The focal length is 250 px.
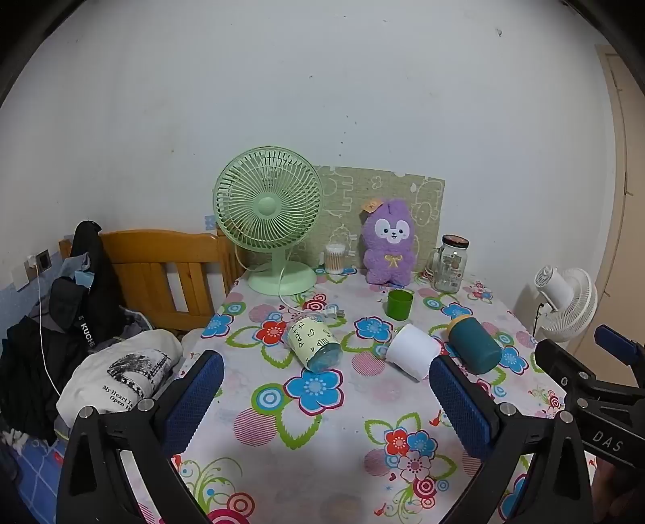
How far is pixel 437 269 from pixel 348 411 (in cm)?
44.4

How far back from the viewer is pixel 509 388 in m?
0.298

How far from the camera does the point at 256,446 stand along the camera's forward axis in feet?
0.783

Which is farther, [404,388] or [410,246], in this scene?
[410,246]

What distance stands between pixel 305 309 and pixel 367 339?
152mm

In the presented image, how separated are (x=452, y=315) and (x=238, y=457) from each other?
49.5 cm

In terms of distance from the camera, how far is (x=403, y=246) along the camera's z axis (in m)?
0.595

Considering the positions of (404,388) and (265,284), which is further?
(265,284)

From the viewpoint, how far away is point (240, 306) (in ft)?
1.679

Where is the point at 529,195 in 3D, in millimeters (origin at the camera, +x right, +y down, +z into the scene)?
(708, -296, 597)

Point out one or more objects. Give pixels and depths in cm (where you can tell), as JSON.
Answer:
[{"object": "small green cup", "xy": [400, 304], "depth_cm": 47.1}, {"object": "green fan", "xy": [269, 217], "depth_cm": 44.3}, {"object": "white fan", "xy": [569, 300]}, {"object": "flowered tablecloth", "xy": [322, 435], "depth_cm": 26.1}]

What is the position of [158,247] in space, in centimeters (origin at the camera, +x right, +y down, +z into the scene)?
(-52.1, -10.7, 64.6)

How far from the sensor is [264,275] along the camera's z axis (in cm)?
60.9

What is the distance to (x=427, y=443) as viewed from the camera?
0.241 metres

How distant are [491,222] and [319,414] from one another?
745 millimetres

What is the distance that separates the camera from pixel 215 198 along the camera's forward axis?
0.430 meters

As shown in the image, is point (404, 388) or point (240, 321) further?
point (240, 321)

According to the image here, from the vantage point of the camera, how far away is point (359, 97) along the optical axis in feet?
1.681
